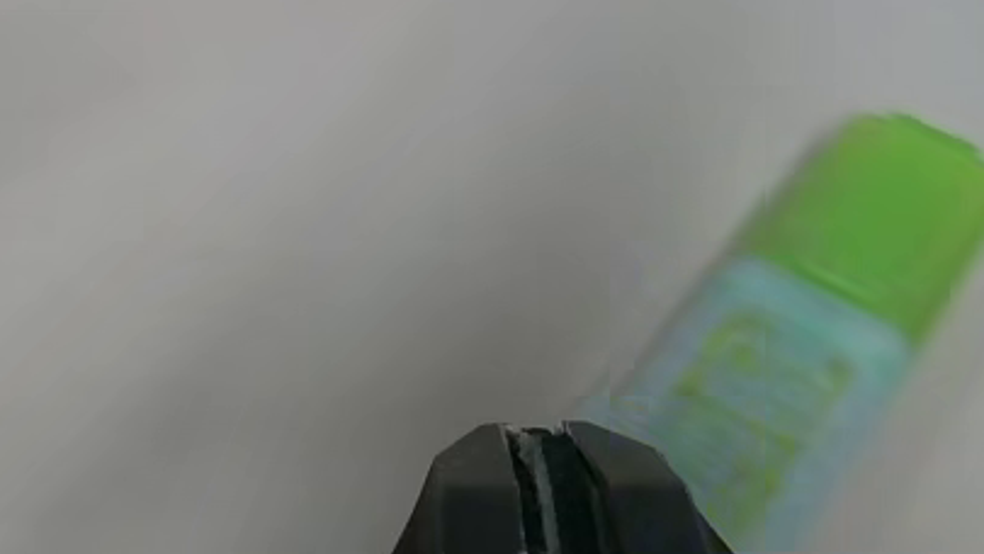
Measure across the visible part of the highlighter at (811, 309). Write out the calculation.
True size ≈ 2.9 cm
Edges: (731, 240), (900, 387)
Apparent size = √((900 − 731)² + (387 − 240)²) = 224 px
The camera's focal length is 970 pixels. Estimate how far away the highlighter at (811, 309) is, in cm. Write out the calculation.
Depth = focal length × true size / apparent size = 970 × 2.9 / 224 = 12.6 cm
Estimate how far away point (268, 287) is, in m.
0.126
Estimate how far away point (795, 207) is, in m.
0.135
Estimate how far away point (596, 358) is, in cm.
12.3
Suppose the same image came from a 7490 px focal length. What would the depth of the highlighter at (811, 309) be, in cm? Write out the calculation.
Depth = focal length × true size / apparent size = 7490 × 2.9 / 224 = 97.0 cm
